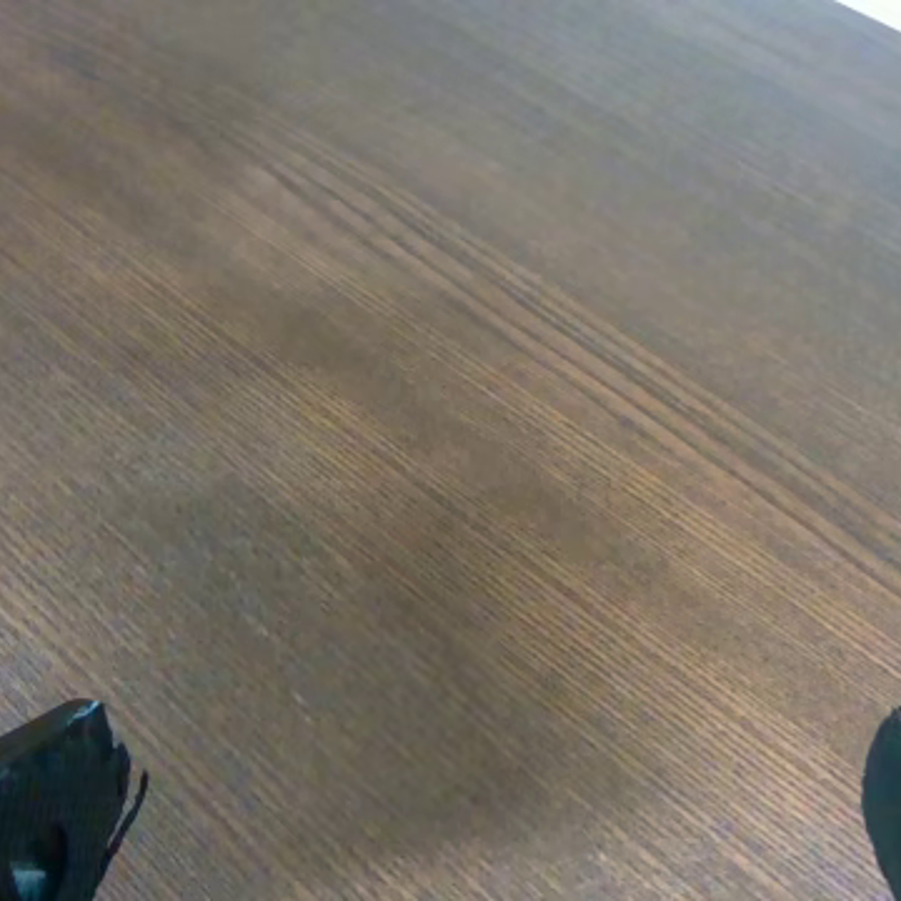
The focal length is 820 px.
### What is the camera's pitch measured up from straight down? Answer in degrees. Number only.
37

